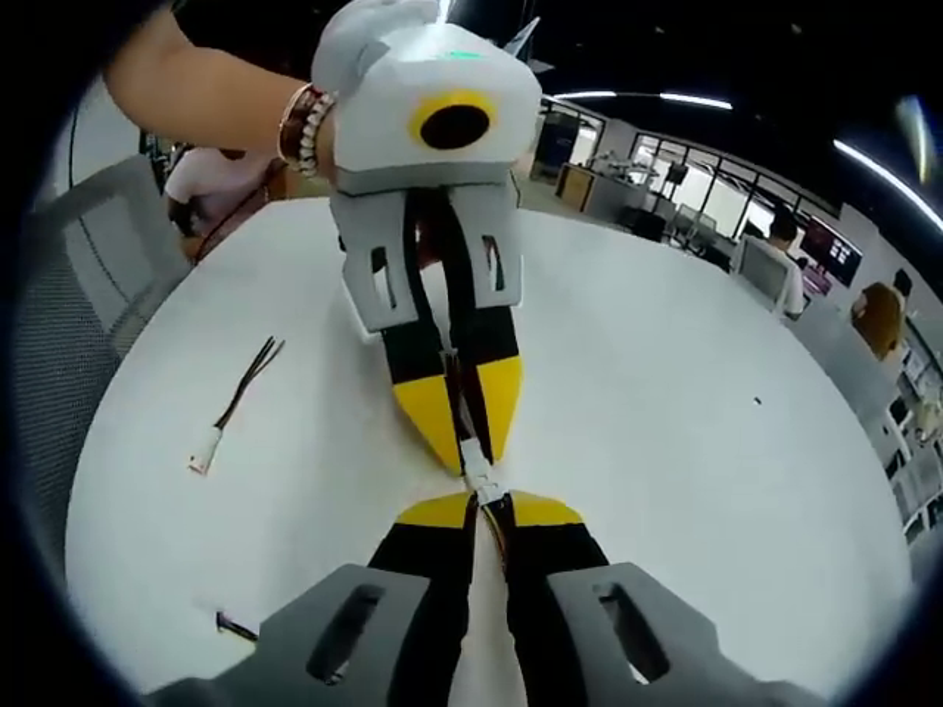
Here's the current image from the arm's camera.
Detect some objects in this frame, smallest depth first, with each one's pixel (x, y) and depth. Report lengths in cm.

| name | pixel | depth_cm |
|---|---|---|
| gray mesh chair | [703, 234] | 380.7 |
| gray mesh chair | [684, 221] | 400.3 |
| gray mesh chair | [665, 208] | 404.6 |

